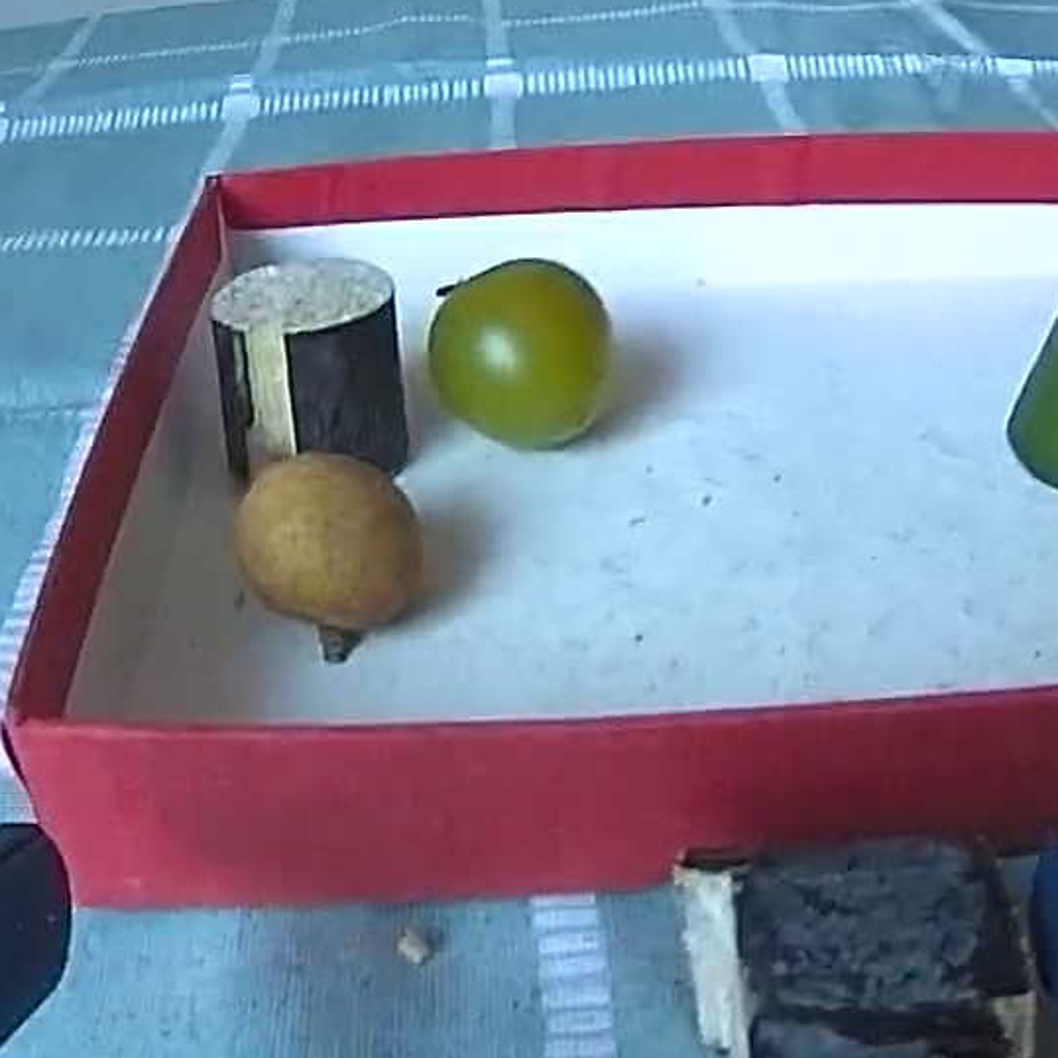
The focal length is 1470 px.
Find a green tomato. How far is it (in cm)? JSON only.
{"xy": [514, 331], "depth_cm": 25.5}
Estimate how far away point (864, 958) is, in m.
0.138
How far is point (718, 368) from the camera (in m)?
0.293
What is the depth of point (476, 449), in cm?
27.0
